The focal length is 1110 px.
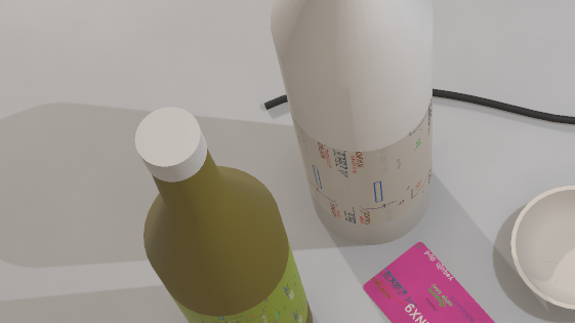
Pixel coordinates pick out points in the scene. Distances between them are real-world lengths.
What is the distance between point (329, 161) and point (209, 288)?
0.129m

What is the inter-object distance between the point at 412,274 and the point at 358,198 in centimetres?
9.3

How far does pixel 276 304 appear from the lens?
25.36 inches

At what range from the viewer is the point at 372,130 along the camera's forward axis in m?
0.628

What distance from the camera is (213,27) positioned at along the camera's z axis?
88.3cm

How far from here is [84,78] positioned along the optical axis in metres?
0.876

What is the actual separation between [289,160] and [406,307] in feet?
0.467

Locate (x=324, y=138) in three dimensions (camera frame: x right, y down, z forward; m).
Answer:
(0.022, -0.013, 0.648)

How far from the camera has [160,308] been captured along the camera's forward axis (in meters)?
0.789

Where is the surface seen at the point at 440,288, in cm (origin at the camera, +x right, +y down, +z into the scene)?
(10.6, 8.8, 77.0)

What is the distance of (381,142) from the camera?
0.643 m

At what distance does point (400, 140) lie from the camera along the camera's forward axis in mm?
653

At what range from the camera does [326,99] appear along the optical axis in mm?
599

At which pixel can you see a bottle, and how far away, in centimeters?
[358, 79], 57.8 centimeters
